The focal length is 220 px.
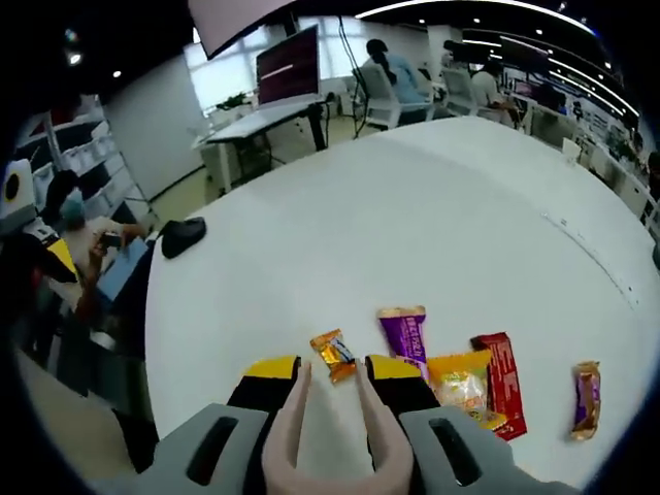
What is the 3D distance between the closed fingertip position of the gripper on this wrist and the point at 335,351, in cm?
3.3

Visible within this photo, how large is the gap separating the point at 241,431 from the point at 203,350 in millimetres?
177

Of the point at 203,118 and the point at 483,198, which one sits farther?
the point at 203,118

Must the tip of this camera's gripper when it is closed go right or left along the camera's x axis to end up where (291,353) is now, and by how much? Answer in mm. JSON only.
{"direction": "left", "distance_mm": 46}

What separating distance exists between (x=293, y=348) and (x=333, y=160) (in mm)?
370

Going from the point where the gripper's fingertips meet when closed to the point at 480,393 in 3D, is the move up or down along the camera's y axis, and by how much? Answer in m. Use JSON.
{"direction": "down", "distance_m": 0.035}

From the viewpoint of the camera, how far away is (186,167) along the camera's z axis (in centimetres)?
329.7

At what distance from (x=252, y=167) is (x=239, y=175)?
0.162 m

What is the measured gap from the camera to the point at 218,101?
2.829 m

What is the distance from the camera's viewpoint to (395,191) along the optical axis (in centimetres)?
30.2

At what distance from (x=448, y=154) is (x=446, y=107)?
6.894 feet

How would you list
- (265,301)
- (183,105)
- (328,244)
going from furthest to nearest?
(183,105) > (328,244) > (265,301)

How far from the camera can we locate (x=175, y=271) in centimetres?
27.2

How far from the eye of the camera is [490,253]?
0.196m

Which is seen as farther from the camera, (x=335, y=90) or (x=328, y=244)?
(x=335, y=90)

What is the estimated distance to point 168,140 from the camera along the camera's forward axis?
2.781 metres

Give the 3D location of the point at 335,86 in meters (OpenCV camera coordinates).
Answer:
(0.049, -3.640, 3.668)

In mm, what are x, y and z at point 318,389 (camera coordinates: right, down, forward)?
(-12, 101, 143)

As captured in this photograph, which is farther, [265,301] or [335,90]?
[335,90]

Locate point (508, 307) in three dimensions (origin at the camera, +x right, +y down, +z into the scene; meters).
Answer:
(0.162, 0.048, 0.150)

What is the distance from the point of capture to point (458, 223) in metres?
0.235

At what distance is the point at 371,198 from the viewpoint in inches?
11.71

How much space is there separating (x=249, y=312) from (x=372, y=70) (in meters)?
1.787

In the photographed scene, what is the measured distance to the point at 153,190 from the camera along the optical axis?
309.1cm

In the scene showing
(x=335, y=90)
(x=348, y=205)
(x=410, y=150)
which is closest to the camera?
(x=348, y=205)

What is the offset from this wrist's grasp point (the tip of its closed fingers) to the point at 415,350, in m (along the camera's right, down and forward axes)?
(0.046, 0.011, 0.007)

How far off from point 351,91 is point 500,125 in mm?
4139
